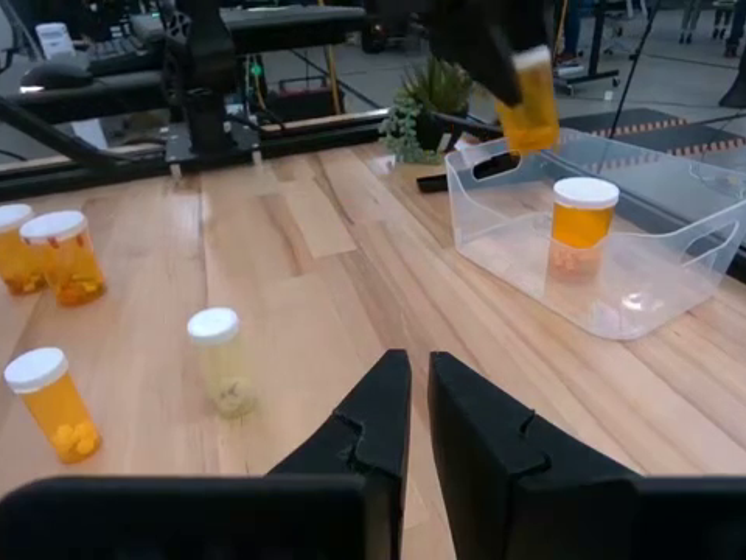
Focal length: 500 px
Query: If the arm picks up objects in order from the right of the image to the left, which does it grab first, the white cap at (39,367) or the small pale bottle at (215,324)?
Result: the small pale bottle
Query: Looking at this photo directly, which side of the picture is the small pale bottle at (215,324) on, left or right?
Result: left
